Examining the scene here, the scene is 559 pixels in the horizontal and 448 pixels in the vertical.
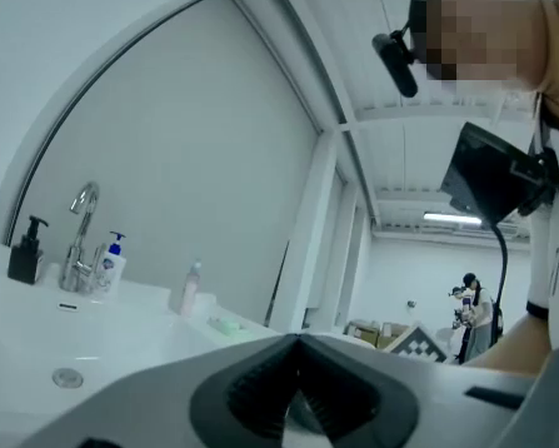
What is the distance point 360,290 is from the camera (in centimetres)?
341.1

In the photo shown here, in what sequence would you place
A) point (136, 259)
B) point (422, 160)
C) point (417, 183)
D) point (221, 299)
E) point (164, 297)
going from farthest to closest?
point (417, 183) > point (422, 160) > point (221, 299) > point (136, 259) > point (164, 297)

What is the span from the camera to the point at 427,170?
2.275 m

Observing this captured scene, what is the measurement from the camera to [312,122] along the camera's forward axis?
1.829 m

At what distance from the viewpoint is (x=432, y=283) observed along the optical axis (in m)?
3.108

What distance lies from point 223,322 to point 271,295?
0.997 m

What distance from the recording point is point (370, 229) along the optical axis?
3.921 metres

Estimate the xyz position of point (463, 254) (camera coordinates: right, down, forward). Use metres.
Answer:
(3.926, 0.567, 2.932)

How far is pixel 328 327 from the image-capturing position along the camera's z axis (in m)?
2.085

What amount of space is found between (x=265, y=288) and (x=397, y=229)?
12.378 feet

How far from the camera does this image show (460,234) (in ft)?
9.470

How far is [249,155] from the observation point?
119.0cm

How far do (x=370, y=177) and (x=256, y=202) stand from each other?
2093 mm

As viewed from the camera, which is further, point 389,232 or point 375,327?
point 389,232

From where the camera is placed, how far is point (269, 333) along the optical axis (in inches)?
20.44

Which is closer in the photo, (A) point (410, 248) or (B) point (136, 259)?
(B) point (136, 259)

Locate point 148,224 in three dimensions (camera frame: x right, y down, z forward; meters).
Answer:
(-0.550, -0.007, 0.724)

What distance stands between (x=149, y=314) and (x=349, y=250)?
3.134 meters

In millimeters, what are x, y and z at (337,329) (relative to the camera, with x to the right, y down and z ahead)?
(891, 1675, 2616)

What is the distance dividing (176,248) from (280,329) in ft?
3.322

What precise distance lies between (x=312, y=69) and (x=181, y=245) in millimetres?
1687

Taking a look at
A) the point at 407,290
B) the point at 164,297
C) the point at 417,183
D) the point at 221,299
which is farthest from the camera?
the point at 407,290
